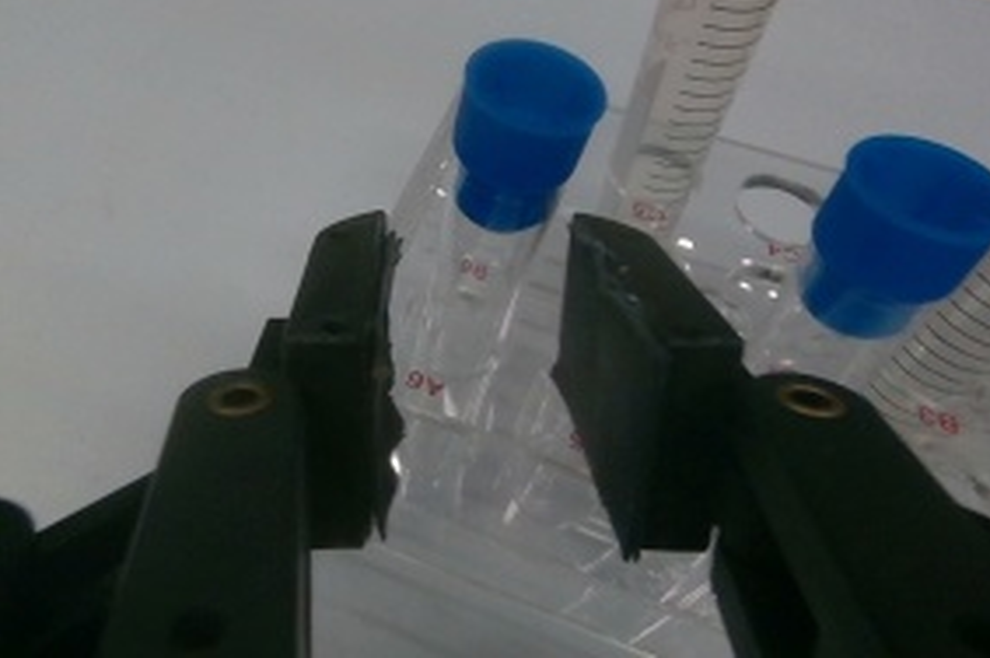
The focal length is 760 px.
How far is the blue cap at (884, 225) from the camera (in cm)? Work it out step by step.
Actual span ≈ 1.6 cm
Edge pixels: (841, 182), (950, 291)
Apparent span = √((950 − 841)² + (291 − 182)²) = 154 px
Distance = focal length × actual span ÷ apparent span = 760 × 1.6 ÷ 154 = 7.9 cm
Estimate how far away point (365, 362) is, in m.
0.074
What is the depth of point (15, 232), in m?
0.217
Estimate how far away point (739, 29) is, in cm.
11.1
